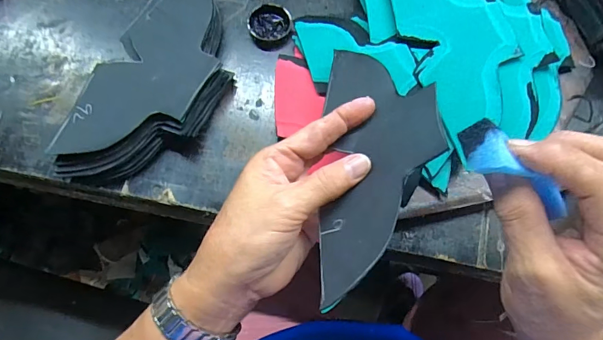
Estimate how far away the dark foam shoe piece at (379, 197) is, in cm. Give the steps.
Endpoints: (339, 49), (330, 309)
True size ≈ 16.3 cm
Size in the image = √((339 - 330)² + (309 - 49)²) = 260 px
Focal length ≈ 390 px
Depth = focal length · true size / size in the image = 390 · 16.3 / 260 = 24.4 cm
